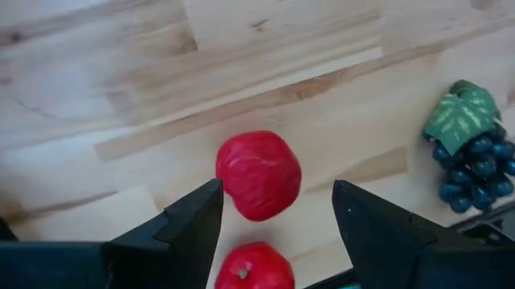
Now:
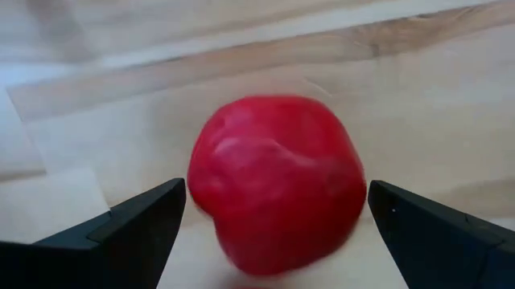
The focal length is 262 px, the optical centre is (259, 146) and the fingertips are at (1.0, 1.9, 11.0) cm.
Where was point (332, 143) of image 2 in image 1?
[282, 152]
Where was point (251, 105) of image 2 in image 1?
[242, 140]
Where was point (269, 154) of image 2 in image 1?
[255, 162]
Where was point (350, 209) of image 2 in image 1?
[295, 182]
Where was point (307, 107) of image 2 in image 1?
[268, 137]
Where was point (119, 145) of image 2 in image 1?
[161, 168]
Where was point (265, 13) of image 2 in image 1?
[238, 85]
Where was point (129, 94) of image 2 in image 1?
[166, 138]
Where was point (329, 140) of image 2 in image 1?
[280, 151]
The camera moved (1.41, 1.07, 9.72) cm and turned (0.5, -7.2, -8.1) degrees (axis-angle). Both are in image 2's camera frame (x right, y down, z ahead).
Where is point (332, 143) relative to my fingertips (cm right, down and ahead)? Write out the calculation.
Same point in image 1: (282, 152)
Lens distortion: small
Corrected for the turn = (282, 152) rotated by (-0.5, 7.2, 8.1) degrees = (314, 160)
Shift in x = 314 - 332 = -18 px
Pixels from centre = 314 - 259 = 55 px
Depth = (focal length * move right - pixels from centre * move ahead) / shift = (262 * 1.41 - 55 * 9.72) / (-18) = (369.42 - 534.6) / (-18) = -165.18 / (-18) = 9.2 cm
Right of the camera = (x - centre x) * depth / focal length = (332 - 259) * 9.2 / 262 = 2.6 cm
Down from the camera = (y - centre y) * depth / focal length = (143 - 146) * 9.2 / 262 = -0.1 cm
From the fingertips = (right, down, depth) - fingertips = (2.6, -0.1, 9.2) - (1.0, 1.9, 11.0) = (1.6, -2.0, -1.8) cm
Between the fingers? no
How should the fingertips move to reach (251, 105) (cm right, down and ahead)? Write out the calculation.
Same point in image 1: (242, 140)
Lens distortion: small
Corrected for the turn = (242, 140) rotated by (-0.5, 7.2, 8.1) degrees = (276, 142)
Shift in y = 142 - 105 = 37 px
Pixels from centre = 142 - 146 = -4 px
Depth = (focal length * move down - pixels from centre * move ahead) / shift = (262 * 1.07 - (-4) * 9.72) / 37 = (280.34 - (-38.88)) / 37 = 319.22 / 37 = 8.6 cm
Right of the camera = (x - centre x) * depth / focal length = (251 - 259) * 8.6 / 262 = -0.3 cm
Down from the camera = (y - centre y) * depth / focal length = (105 - 146) * 8.6 / 262 = -1.3 cm
From the fingertips = (right, down, depth) - fingertips = (-0.3, -1.3, 8.6) - (1.0, 1.9, 11.0) = (-1.3, -3.2, -2.4) cm
Between the fingers? no
